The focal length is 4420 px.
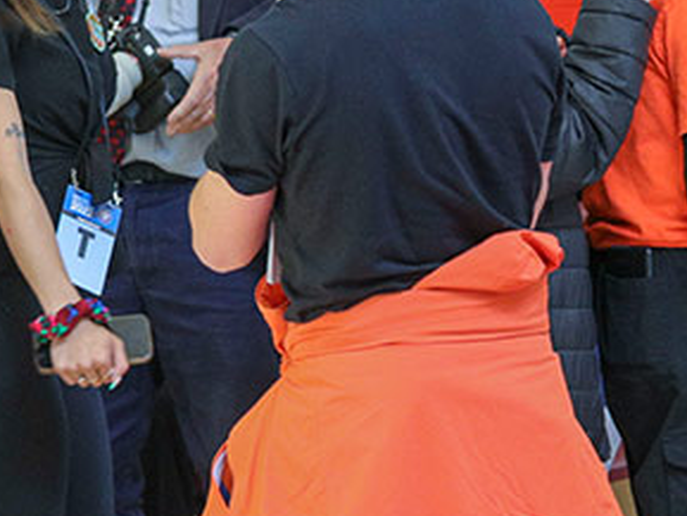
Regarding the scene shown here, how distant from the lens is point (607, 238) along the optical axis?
6239 mm

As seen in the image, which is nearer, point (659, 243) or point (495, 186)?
point (495, 186)

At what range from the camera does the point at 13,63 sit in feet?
19.5

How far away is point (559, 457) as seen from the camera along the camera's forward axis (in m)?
4.56

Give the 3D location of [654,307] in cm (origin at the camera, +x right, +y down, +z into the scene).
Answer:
(43, 7, 615)

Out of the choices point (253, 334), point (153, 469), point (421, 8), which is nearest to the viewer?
point (421, 8)

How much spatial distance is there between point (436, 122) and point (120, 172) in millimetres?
2387

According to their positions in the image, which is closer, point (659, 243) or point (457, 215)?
point (457, 215)

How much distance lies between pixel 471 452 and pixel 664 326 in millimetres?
1722

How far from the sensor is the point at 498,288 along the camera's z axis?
451 cm

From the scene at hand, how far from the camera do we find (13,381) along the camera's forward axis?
5.89 metres

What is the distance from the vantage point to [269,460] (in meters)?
4.59

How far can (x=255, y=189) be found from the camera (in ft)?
14.8

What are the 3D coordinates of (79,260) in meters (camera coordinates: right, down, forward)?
(-0.36, 0.00, 6.00)

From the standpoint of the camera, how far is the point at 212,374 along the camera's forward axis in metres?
6.81

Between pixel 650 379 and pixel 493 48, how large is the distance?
171 cm

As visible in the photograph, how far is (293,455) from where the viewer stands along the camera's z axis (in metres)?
4.53

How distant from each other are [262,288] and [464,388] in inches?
17.1

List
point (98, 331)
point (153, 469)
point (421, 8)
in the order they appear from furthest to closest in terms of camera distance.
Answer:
point (153, 469), point (98, 331), point (421, 8)

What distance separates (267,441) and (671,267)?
5.27 ft

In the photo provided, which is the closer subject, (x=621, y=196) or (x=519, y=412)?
(x=519, y=412)

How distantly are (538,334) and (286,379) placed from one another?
0.88 ft

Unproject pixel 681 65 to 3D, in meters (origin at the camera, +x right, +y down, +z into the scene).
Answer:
(0.46, -0.26, 6.01)
